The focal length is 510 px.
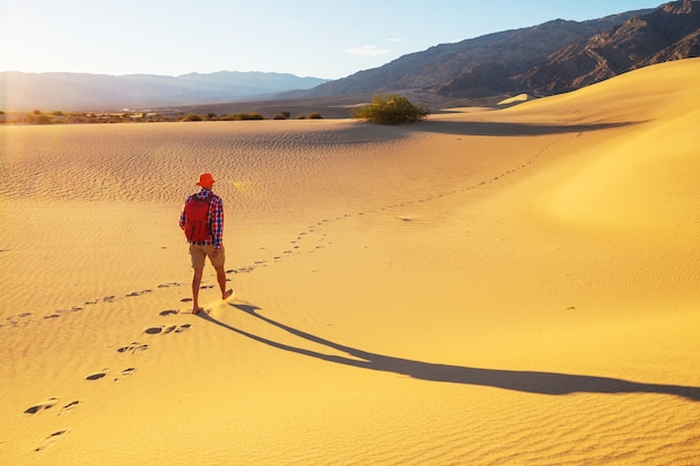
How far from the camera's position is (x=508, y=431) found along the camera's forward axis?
3025mm

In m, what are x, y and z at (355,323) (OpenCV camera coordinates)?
(0.06, 1.11, 6.25)

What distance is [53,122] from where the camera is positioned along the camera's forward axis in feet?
109

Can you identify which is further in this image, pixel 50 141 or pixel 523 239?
pixel 50 141

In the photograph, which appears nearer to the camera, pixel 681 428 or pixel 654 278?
pixel 681 428

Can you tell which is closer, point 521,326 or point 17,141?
point 521,326

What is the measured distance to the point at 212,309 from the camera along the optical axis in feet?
22.3

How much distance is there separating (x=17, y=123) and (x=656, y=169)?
108ft

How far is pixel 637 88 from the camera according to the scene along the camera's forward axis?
130 ft

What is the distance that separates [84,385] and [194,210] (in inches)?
92.4

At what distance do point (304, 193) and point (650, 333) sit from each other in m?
12.0

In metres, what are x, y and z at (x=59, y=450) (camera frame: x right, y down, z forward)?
(-2.05, 1.54, 3.59)

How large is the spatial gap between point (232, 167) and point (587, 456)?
1746 centimetres

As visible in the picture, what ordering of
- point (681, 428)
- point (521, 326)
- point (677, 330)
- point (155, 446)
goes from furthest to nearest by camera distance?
point (521, 326)
point (677, 330)
point (155, 446)
point (681, 428)

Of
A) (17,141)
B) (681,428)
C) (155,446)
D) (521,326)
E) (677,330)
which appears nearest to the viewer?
(681,428)

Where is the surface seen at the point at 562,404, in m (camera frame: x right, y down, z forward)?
(1.39, 1.12, 3.32)

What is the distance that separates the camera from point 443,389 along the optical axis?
3961 mm

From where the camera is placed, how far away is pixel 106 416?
4.11m

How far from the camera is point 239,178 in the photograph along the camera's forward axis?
17.5 m

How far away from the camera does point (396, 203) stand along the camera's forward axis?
1457cm

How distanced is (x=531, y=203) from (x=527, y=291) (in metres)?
6.62

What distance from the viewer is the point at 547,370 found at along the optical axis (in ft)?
13.4

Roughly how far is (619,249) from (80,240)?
10.3 metres
